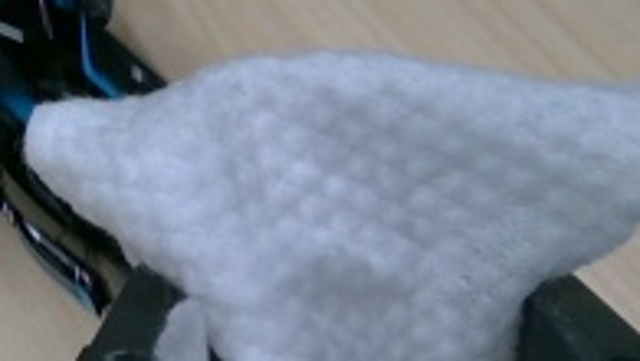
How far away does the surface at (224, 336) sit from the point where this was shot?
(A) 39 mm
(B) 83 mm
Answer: (B)
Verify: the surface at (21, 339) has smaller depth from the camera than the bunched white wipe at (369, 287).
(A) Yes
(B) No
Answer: (B)
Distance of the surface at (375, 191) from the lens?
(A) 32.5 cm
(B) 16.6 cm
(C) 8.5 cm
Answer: (C)
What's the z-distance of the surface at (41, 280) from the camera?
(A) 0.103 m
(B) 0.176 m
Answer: (B)
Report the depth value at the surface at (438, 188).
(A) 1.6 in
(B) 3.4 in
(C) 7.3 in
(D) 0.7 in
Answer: (B)
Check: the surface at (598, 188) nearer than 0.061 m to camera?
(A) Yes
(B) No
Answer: (B)
